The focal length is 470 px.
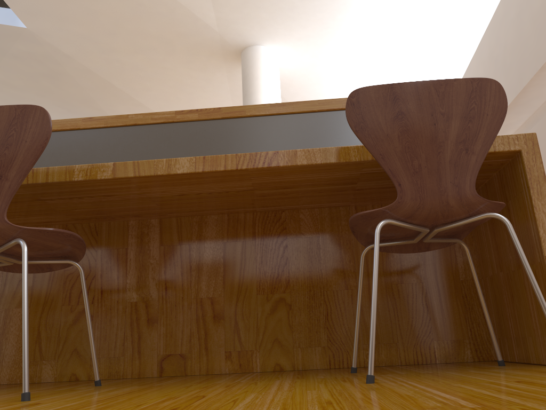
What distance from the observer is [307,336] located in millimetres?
1614

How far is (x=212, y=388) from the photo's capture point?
1.05 meters

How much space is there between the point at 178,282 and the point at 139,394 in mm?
712

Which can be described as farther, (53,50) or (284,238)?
(53,50)

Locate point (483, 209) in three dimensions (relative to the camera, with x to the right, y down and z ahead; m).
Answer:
(0.50, 0.01, 1.12)

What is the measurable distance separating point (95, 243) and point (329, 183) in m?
0.91

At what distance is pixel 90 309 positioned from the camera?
1.69 metres

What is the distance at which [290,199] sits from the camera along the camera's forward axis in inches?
63.4

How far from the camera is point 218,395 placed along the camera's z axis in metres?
0.88

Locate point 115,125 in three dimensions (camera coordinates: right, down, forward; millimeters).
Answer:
(-643, -323, 1931)

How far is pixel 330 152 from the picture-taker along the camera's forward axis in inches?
51.7

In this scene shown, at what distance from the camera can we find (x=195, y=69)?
5818 millimetres

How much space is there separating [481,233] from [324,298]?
0.57 meters

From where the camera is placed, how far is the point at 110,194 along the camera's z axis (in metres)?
1.46

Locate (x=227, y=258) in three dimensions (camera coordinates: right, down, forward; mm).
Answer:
(-163, 192, 1708)

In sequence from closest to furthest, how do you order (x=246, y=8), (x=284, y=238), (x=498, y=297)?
(x=498, y=297) → (x=284, y=238) → (x=246, y=8)

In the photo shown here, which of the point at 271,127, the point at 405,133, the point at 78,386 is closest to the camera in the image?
the point at 405,133

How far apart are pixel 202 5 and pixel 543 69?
3.21 m

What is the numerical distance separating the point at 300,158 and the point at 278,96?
3.99 meters

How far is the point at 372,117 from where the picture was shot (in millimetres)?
1149

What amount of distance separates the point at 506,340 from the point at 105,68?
5.72 m

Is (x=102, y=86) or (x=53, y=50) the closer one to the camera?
(x=53, y=50)

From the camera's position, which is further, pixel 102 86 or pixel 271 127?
pixel 102 86
